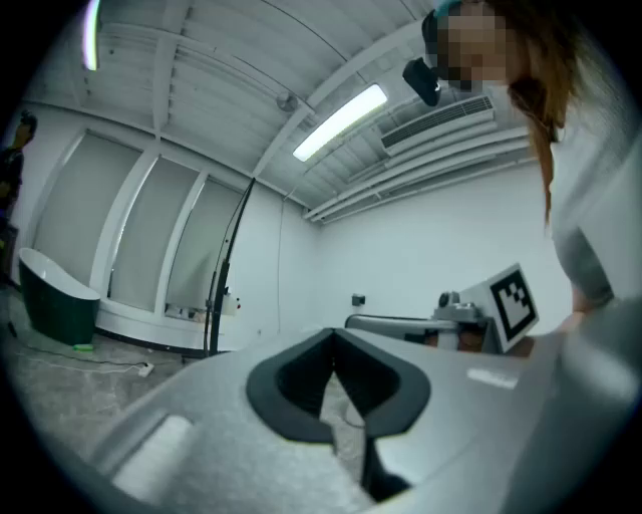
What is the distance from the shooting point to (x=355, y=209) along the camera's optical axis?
2.446 meters

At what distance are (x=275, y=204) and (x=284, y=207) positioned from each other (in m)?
0.173

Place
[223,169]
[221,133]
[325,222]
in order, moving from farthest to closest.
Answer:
[325,222]
[223,169]
[221,133]

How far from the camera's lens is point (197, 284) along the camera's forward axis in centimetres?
159.7

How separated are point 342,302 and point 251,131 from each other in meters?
2.651

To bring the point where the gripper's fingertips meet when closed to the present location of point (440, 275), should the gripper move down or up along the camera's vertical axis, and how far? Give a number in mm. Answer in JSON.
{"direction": "down", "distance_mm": 158}

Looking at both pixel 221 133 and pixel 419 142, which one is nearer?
pixel 419 142

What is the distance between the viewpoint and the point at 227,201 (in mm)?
2018

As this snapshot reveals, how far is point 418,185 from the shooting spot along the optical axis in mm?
1711

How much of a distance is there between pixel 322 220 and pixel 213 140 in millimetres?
2295

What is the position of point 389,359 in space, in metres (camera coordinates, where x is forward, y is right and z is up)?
(0.067, 0.033, -0.055)

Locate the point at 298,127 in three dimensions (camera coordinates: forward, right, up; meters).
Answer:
(1.443, -0.333, 1.486)

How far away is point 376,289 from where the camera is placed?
1859 mm

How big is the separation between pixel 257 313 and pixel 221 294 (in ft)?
5.258

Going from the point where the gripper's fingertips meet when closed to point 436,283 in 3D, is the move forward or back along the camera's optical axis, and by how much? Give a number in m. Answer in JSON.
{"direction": "forward", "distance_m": 1.265}

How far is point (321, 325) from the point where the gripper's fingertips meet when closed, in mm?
2475

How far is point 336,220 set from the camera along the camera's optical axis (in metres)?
2.778

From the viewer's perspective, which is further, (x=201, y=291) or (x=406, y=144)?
(x=201, y=291)

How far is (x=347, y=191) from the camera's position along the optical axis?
2.018 meters

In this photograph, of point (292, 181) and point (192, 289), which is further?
point (292, 181)

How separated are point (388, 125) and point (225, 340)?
10.727ft

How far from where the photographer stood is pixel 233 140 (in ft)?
5.135

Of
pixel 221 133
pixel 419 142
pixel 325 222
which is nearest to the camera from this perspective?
pixel 419 142

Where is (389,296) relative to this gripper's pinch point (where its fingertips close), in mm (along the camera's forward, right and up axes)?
(1602, 744, -442)

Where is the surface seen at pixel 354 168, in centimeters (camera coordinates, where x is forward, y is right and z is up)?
(197.8, 39.4, 125.2)

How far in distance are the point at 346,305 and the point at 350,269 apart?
53.6cm

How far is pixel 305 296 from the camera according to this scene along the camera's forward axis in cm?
258.3
